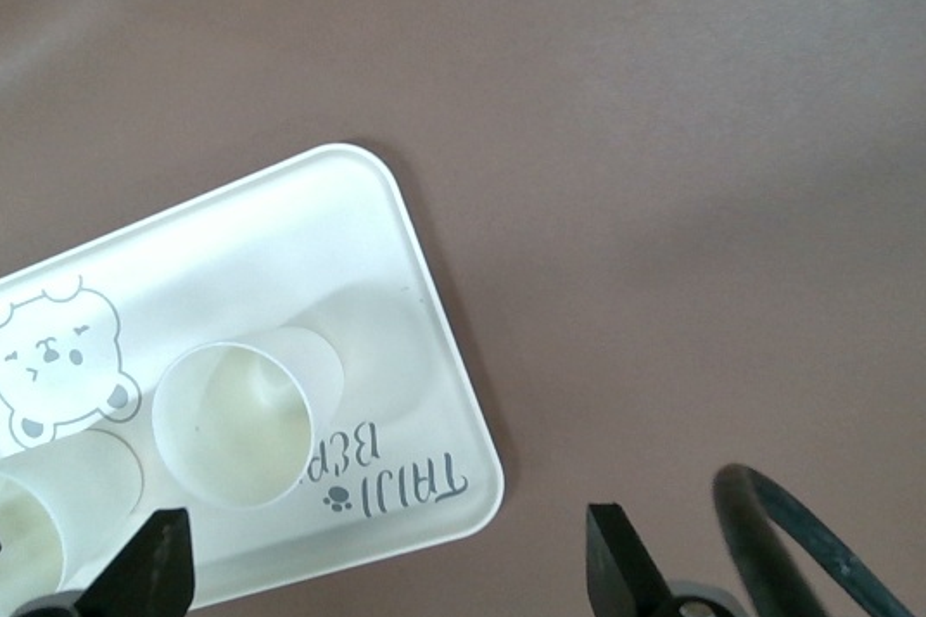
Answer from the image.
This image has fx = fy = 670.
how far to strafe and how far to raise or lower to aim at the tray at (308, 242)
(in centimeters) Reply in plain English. The move is 5.4 cm to the left and 5.2 cm up.
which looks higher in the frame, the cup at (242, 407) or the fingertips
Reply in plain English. In the frame, the cup at (242, 407) appears higher than the fingertips.
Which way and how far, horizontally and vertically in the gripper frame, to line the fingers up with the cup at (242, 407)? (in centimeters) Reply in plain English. The in-plane displacement from the gripper axis to the cup at (242, 407) amounts to 9.1 cm to the left and 3.7 cm down.
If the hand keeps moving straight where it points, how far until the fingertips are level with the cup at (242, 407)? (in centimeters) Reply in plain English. Close to 20.0 cm.
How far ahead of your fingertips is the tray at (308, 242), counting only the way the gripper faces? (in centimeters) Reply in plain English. Close to 20.7 cm.
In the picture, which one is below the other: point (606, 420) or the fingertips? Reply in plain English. The fingertips appear below point (606, 420) in the picture.
